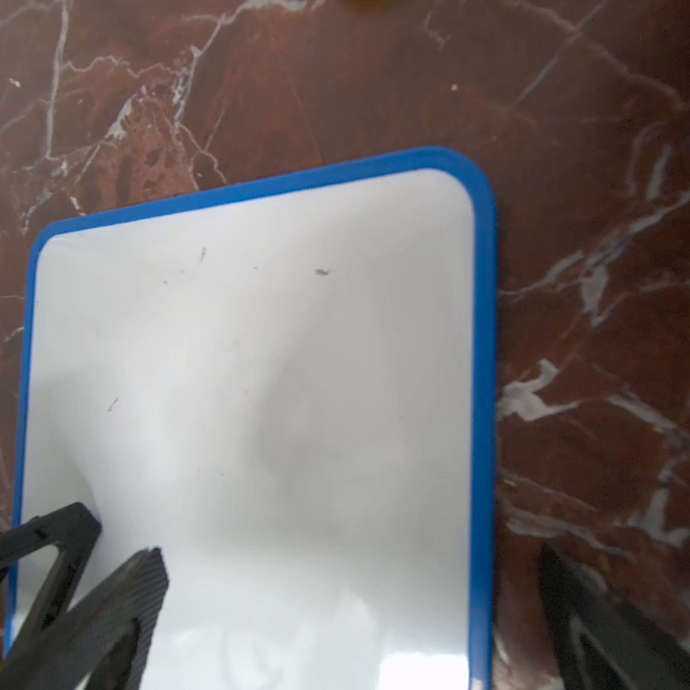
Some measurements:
How much do I need to move up or down, in my own frame, to center the gripper on the blue-rimmed whiteboard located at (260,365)? 0.9 inches up.
Tell me the distance from the viewpoint to the blue-rimmed whiteboard. 5.3 inches.
For alignment with the blue-rimmed whiteboard, is a rightward move of the end effector required? (Y/N) N.
